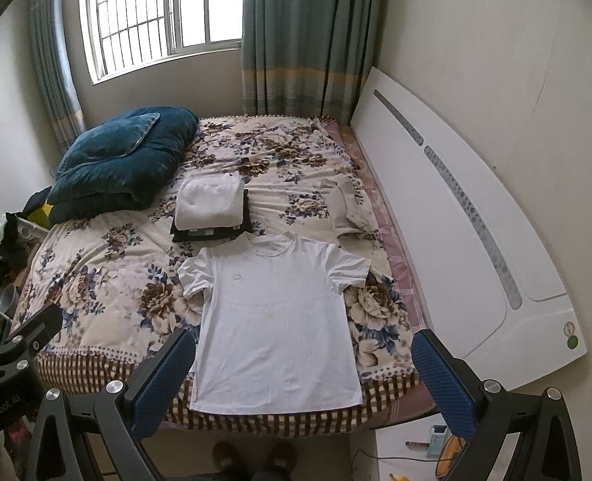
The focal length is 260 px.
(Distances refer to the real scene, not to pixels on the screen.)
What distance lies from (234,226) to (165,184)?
51.1cm

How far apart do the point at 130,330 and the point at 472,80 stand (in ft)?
4.608

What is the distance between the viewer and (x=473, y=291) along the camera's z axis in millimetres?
598

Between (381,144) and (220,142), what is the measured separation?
868 mm

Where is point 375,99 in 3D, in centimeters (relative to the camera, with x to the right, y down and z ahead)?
(45.8, -84.7, 130.4)

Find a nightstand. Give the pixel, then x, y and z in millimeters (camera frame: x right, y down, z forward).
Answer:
(402,462), at (287, 596, 451)

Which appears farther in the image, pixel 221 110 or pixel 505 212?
pixel 221 110

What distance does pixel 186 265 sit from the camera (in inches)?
32.77

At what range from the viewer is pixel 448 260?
719mm

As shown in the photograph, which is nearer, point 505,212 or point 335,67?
point 505,212

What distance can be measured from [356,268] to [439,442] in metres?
0.629

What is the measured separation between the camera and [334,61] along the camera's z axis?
4.484ft

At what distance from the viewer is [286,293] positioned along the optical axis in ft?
2.584

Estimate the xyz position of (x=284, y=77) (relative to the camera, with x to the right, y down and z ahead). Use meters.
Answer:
(-0.084, -1.113, 1.484)

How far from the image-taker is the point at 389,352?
676 millimetres

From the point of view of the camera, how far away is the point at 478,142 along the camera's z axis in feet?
2.053

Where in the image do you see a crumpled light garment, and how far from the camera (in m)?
(349, 211), 0.951 m

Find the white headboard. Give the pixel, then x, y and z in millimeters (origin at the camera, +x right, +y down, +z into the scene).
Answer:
[452,232], at (504, -34, 717)

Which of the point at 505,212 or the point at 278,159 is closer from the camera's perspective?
the point at 505,212

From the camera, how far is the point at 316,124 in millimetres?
1502
